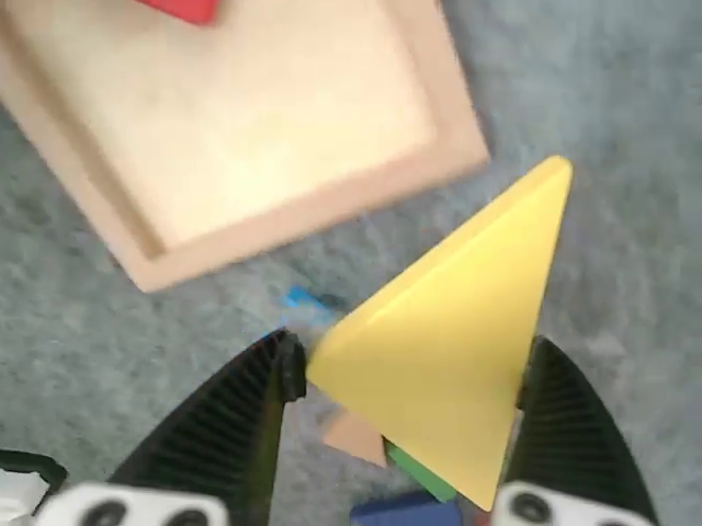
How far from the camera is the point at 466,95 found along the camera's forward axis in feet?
0.455

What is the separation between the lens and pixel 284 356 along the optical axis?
0.113m

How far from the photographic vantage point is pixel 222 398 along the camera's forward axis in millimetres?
98

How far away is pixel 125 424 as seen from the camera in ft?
0.669

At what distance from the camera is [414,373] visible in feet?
0.373

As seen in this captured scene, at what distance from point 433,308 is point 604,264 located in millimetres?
90

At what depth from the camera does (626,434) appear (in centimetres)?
20.0

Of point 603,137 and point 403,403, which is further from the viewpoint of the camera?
point 603,137

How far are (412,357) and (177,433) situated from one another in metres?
0.051

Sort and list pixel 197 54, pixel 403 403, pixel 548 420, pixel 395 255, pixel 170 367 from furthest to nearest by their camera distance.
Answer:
pixel 170 367 → pixel 395 255 → pixel 197 54 → pixel 403 403 → pixel 548 420

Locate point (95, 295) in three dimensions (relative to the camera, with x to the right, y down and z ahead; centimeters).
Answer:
(-9.4, 1.1, 17.7)

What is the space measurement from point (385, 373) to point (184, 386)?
0.112 m

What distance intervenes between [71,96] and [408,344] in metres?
0.122

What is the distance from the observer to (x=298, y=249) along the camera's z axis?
168 millimetres

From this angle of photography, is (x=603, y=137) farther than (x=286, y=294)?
No

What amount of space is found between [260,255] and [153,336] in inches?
2.15

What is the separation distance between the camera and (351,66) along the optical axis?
13.9 centimetres

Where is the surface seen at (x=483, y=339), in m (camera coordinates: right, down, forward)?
(0.027, 0.017, 0.109)

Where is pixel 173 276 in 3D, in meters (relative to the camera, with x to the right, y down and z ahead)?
(-0.062, 0.004, 0.165)

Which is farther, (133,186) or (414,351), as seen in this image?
(133,186)

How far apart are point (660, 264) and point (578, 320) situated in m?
0.032

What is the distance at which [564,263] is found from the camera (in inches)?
6.59

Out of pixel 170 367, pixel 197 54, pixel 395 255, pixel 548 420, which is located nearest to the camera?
pixel 548 420
